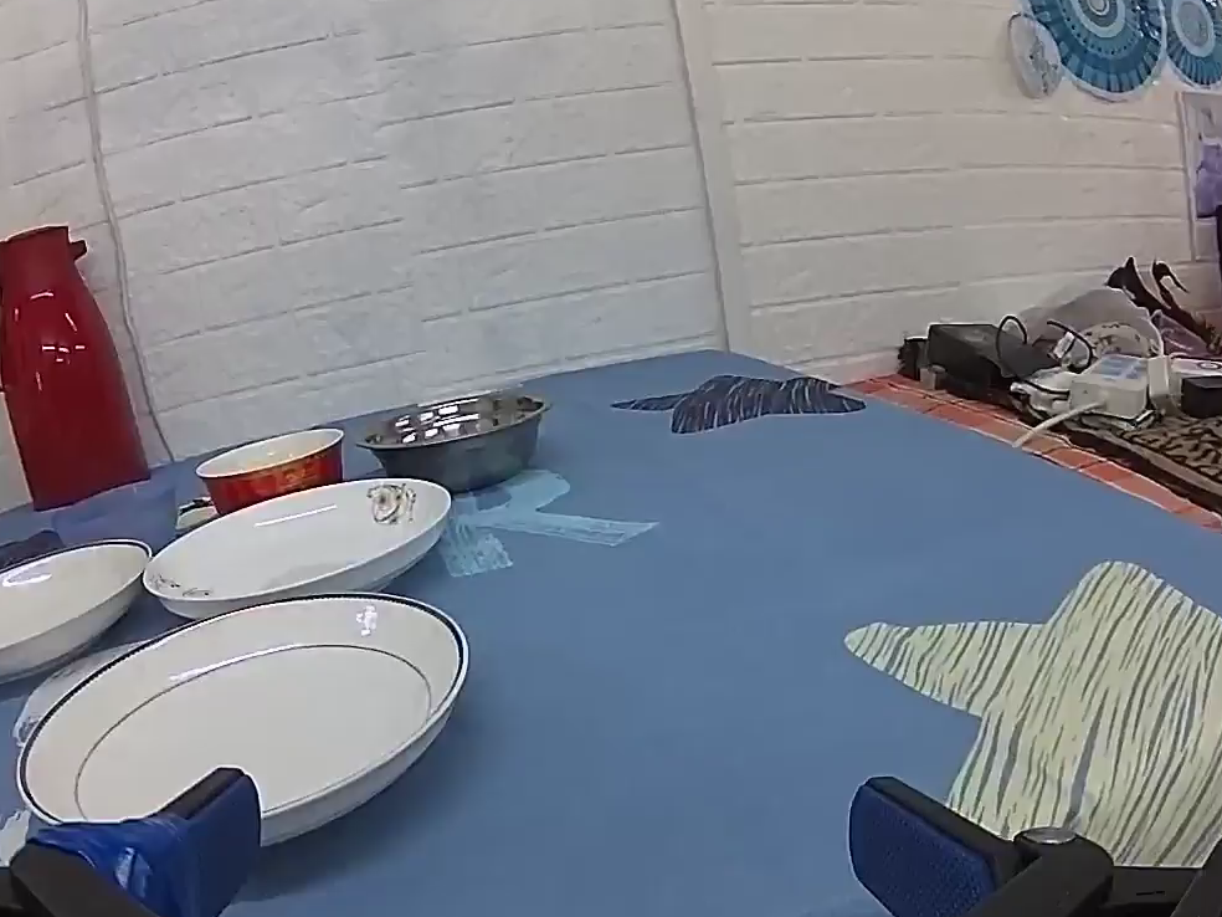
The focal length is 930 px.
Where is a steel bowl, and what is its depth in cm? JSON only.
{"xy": [478, 440], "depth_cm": 60.8}
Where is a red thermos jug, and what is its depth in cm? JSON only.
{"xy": [65, 390], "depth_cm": 84.4}
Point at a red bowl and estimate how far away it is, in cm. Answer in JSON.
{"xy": [237, 480], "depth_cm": 57.9}
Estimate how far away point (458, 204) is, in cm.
97.9
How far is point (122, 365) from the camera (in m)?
0.95
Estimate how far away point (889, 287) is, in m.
1.10
